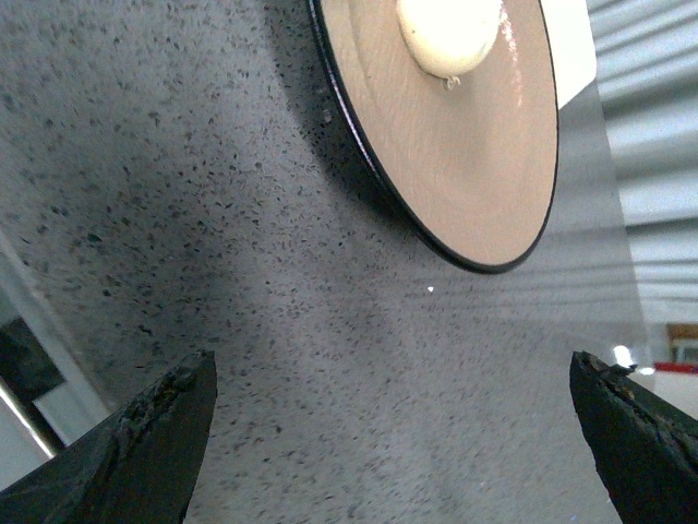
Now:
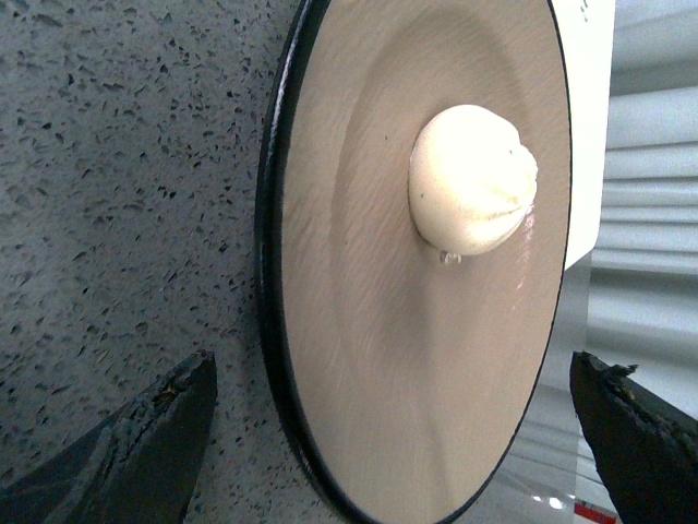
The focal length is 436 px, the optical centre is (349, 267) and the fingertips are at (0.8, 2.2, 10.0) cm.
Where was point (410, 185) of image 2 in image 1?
[402, 26]
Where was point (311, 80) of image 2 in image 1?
out of view
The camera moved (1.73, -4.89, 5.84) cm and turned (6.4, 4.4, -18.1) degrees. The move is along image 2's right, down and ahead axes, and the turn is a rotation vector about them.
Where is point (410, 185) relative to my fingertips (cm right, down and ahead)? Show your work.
Match in image 1: (402, 26)
Lens distortion: small
Without the rotation = (402, 26) rotated by (-6.4, -4.4, 18.1) degrees = (427, 109)
Disparity in y = 109 − 185 = -76 px
Pixels from centre = 109 − 267 = -158 px
Depth = (focal length × move down − pixels from centre × move ahead) / disparity = (436 × (-4.89) − (-158) × 5.84) / (-76) = (-2132.04 − (-922.72)) / (-76) = -1209.32 / (-76) = 15.9 cm
Right of the camera = (x − centre x) × depth / focal length = (410 − 349) × 15.9 / 436 = 2.2 cm
Down from the camera = (y − centre y) × depth / focal length = (185 − 267) × 15.9 / 436 = -3.0 cm
From the fingertips = (right, down, depth) − fingertips = (2.2, -3.0, 15.9) − (0.8, 2.2, 10.0) = (1.4, -5.2, 5.9) cm
Would the fingertips close on that exact spot? no
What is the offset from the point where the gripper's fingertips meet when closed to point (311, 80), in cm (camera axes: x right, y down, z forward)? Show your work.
Match in image 1: out of view, so can't triangulate
Depth ≈ 8.9 cm
Right of the camera = (x − centre x) × depth / focal length = (311 − 349) × 8.9 / 436 = -0.8 cm
Down from the camera = (y − centre y) × depth / focal length = (80 − 267) × 8.9 / 436 = -3.8 cm
From the fingertips = (right, down, depth) − fingertips = (-0.8, -3.8, 8.9) − (0.8, 2.2, 10.0) = (-1.6, -6.0, -1.1) cm
Would the fingertips close on that exact spot? no
